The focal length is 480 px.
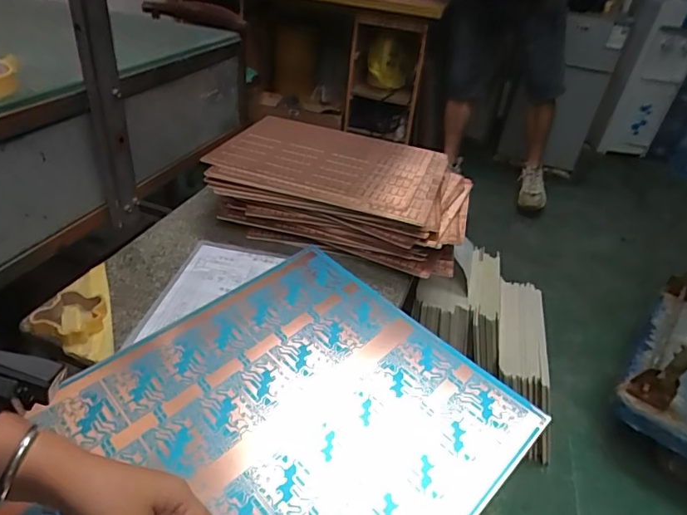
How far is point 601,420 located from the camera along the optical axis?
47.57 inches

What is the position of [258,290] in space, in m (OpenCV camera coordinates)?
(-0.112, 0.043, 0.629)

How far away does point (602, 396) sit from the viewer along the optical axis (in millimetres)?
1276

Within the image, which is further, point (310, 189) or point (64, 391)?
point (310, 189)

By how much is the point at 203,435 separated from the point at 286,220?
0.360 metres

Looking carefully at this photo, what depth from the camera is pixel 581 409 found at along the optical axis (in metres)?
1.225

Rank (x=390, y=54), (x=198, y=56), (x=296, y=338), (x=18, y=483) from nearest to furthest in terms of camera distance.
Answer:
(x=18, y=483) → (x=296, y=338) → (x=198, y=56) → (x=390, y=54)

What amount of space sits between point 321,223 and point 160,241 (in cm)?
24.9

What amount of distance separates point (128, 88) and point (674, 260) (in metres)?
1.721

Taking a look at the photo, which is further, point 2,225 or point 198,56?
point 198,56

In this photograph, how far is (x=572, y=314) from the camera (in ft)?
4.983

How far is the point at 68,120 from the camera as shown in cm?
56.7

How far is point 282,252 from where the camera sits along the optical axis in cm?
74.2

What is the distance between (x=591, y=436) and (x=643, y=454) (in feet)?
0.352

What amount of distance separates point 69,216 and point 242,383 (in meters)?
0.312

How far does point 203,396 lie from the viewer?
0.508 meters

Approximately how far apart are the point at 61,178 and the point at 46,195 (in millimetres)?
30

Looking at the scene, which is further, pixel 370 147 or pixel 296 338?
pixel 370 147

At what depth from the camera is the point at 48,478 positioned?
33.2cm

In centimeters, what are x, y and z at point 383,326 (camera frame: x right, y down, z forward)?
(4.9, 8.5, 59.4)

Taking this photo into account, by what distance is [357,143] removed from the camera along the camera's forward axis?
880 millimetres

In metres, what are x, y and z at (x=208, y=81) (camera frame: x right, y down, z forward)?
(-0.230, -0.299, 0.812)

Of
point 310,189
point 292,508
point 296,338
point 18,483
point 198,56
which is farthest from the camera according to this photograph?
point 198,56
